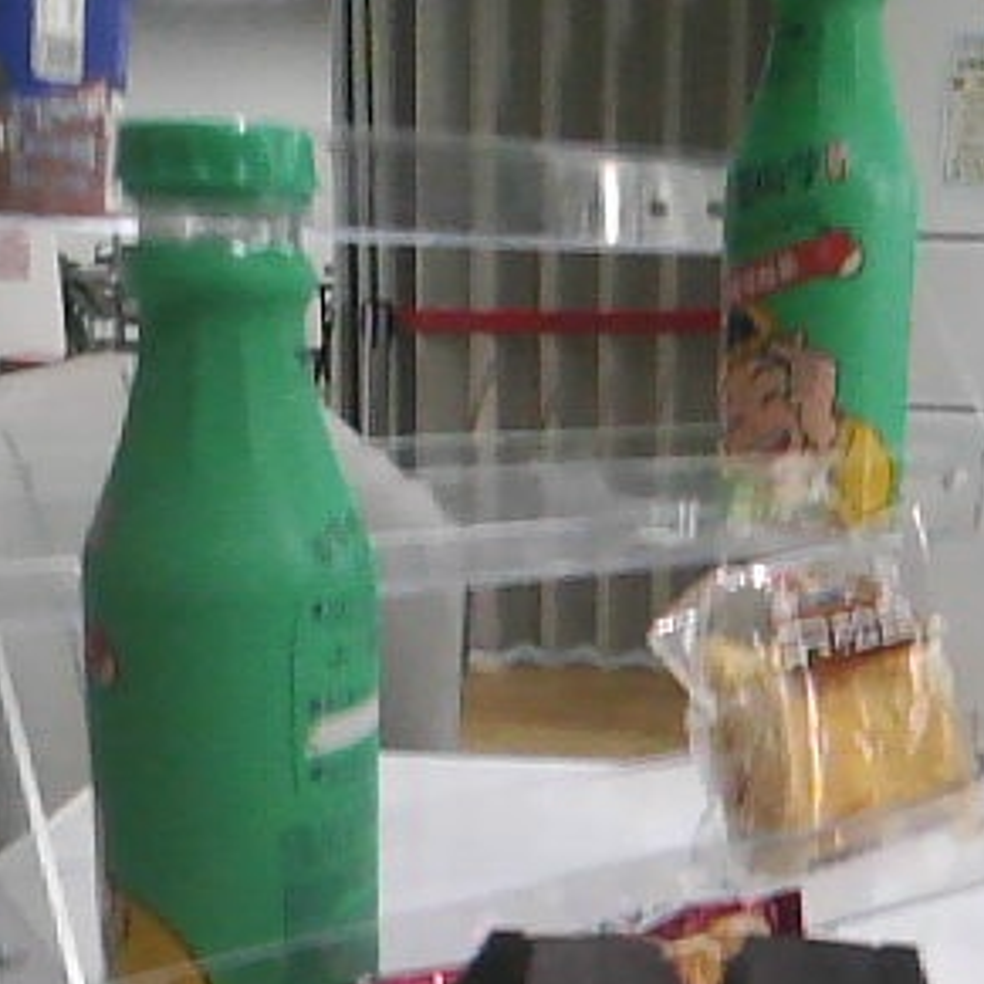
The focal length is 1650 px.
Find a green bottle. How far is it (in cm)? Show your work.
Pixel: (231, 559)
Edges: (86, 590), (377, 590)
Apparent span = 377 - 86 = 291 px
Physical span ~ 6.3 cm
Distance = focal length * physical span / apparent span = 1650 * 6.3 / 291 = 35.7 cm
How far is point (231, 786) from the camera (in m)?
0.37
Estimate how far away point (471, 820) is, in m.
0.85
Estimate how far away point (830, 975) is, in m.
0.11
